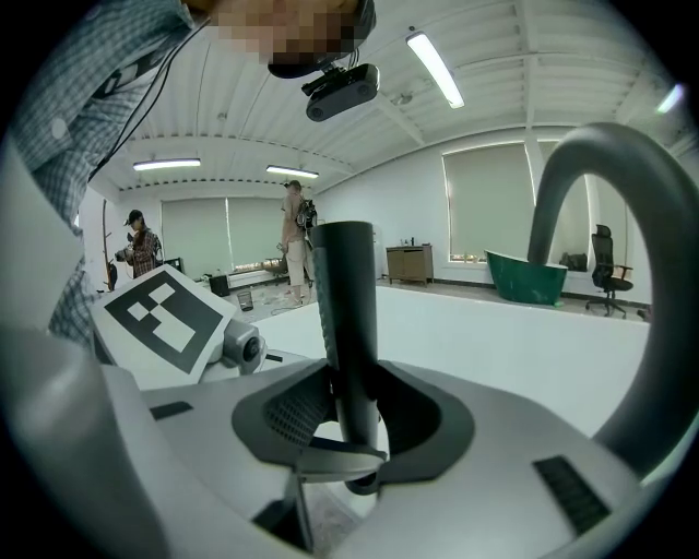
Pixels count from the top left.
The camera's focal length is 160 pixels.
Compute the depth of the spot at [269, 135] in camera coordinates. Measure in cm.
It's about 213.8 centimetres away.
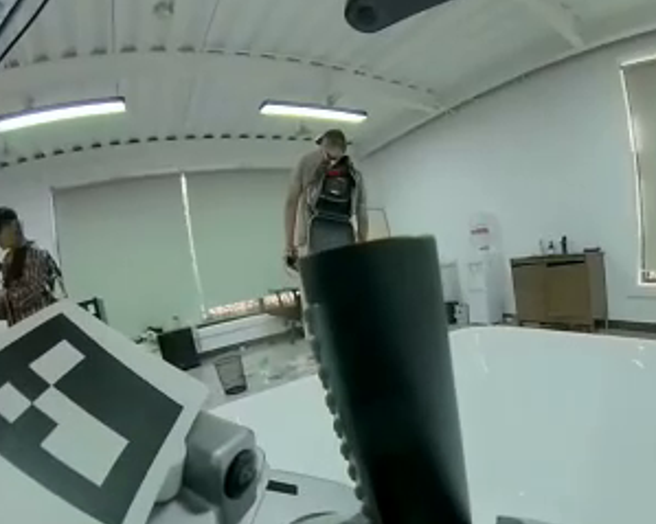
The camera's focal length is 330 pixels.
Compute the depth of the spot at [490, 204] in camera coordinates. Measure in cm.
It's about 359.1 centimetres away.
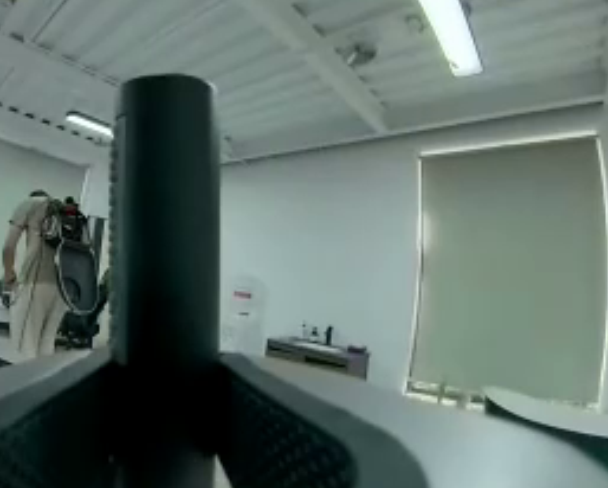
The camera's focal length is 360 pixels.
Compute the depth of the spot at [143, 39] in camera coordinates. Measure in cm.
It's about 217.2 centimetres away.
